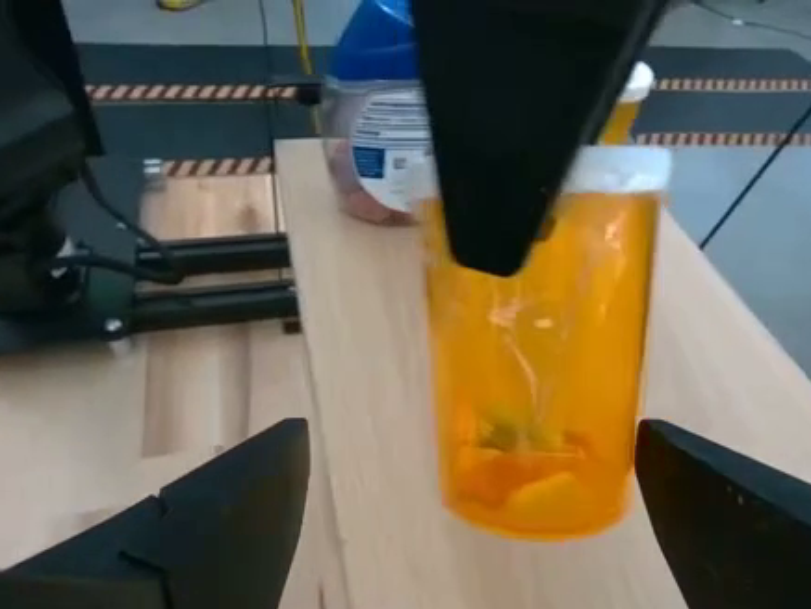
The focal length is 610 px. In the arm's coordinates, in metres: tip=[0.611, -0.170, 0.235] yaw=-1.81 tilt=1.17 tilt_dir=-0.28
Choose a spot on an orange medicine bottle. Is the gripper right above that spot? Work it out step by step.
Orange medicine bottle: pixel (548, 353)
Spot straight below the gripper: (468, 487)
Error right in the picture: about 0.012 m
Error up in the picture: about 0.011 m
Picture right, in the arm's axes = (cos(yaw), sin(yaw)) = (cos(-1.81), sin(-1.81)) = (-0.237, -0.972)
Picture up, in the arm's axes = (-sin(yaw), cos(yaw)) = (0.972, -0.237)
Move = error right * picture right + error up * picture up = 0.012 * (-0.237, -0.972) + 0.011 * (0.972, -0.237) = (0.008, -0.014) m
Target = tip + move = (0.611, -0.170) + (0.008, -0.014) = (0.619, -0.184) m
Length of the move = sqrt(0.008^2 + (-0.014)^2) = 0.016 m
Lined up (within 0.02 m)? 0.016 < 0.02, so yes
